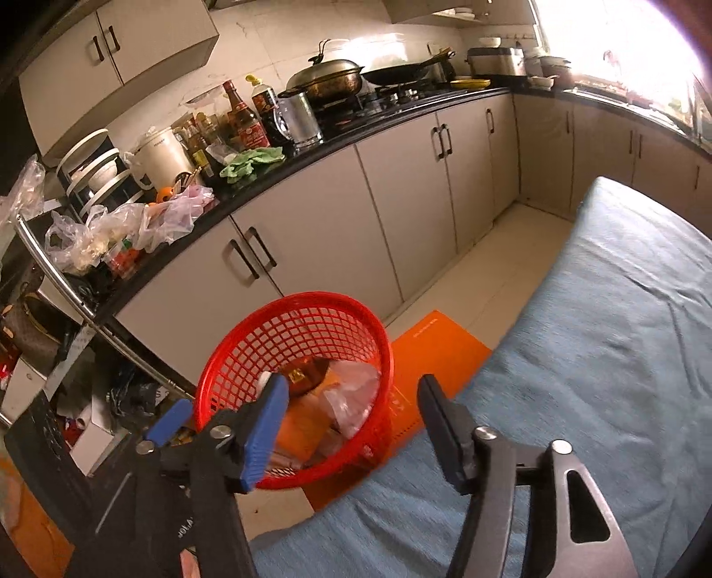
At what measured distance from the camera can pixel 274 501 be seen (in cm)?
75.7

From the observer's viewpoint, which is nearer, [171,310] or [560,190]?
[171,310]

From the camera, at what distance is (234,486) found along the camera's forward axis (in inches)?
2.36

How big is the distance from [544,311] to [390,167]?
0.736 meters

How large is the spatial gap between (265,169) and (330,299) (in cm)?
50.9

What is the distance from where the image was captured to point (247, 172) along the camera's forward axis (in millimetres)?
615

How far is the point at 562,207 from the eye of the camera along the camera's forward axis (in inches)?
46.52

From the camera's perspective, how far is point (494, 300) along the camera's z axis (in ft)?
3.472

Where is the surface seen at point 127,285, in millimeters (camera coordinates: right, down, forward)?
(-520, -49, 476)

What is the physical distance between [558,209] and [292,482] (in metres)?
1.815

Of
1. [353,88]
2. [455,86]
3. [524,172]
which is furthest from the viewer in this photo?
[524,172]

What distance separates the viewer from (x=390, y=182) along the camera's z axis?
80.3 cm

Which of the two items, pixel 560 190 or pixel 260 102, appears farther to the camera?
pixel 560 190

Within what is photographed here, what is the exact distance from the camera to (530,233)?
4.073ft

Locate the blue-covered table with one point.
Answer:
[600,355]

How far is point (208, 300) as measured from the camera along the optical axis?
63.2cm

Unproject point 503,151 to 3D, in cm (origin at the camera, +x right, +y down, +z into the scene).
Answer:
(80.6, -81.9, 109.9)

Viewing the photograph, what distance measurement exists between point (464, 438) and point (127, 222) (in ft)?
2.602
